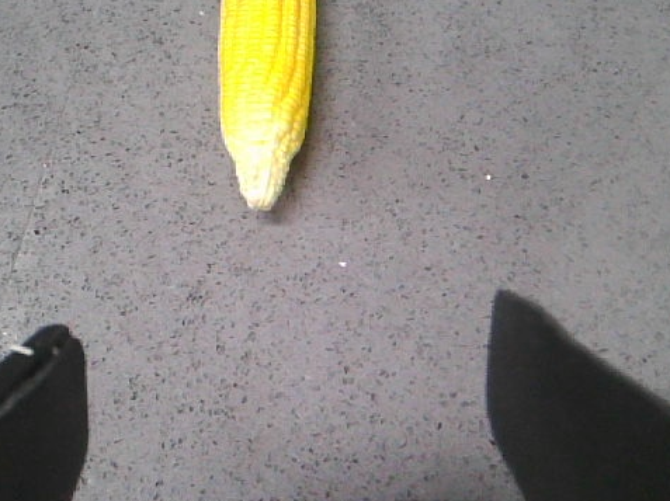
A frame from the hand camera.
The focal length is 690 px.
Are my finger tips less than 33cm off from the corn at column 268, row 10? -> yes
